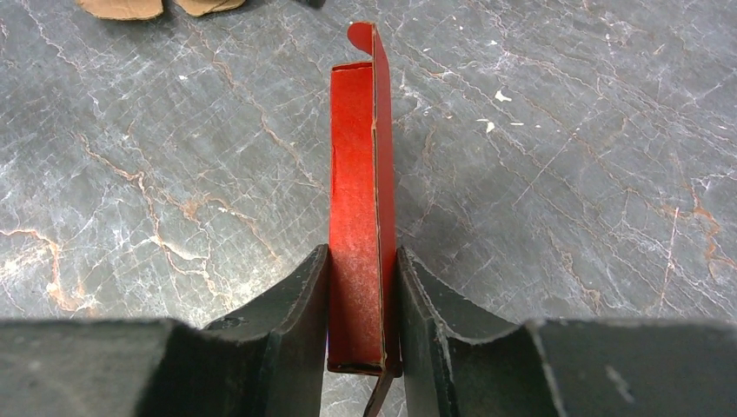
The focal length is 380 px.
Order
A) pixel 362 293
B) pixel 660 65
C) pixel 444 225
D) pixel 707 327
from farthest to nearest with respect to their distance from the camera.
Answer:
pixel 660 65 > pixel 444 225 > pixel 362 293 > pixel 707 327

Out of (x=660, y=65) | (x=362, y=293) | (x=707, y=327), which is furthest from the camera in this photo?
(x=660, y=65)

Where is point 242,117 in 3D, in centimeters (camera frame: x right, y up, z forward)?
(-8.6, 6.3, 25.8)

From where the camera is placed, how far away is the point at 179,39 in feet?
0.942

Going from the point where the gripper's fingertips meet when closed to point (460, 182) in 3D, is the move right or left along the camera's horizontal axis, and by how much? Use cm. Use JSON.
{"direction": "right", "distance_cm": 5.9}

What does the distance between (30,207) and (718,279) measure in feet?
1.364

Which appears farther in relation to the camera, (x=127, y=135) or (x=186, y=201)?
(x=127, y=135)

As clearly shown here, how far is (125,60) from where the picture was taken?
11.17 inches

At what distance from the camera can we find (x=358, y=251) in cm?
13.7

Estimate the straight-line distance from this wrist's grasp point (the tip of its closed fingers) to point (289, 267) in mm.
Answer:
84

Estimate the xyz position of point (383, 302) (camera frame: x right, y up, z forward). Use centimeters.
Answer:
(0.6, -3.1, 12.7)

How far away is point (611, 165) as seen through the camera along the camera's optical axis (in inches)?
8.96

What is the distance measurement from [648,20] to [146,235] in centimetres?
37.0

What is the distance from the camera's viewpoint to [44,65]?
288 millimetres

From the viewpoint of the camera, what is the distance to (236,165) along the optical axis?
245 millimetres

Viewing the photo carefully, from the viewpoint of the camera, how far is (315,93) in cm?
26.1

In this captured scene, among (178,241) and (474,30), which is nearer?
(178,241)

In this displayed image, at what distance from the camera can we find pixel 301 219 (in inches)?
9.03

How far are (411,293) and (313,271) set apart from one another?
3.2cm

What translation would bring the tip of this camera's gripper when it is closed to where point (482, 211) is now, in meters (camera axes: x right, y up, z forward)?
(0.071, 0.016, 0.074)

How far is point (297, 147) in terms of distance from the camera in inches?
9.71

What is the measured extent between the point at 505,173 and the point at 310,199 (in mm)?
121

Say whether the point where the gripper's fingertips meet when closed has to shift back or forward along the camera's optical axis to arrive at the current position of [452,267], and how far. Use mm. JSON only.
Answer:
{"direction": "forward", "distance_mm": 64}

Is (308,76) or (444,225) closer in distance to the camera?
(444,225)

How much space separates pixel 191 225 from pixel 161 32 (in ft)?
0.549

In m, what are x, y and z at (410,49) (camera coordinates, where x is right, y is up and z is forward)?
(0.031, 0.114, 0.268)

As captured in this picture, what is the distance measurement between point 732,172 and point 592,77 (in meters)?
0.098
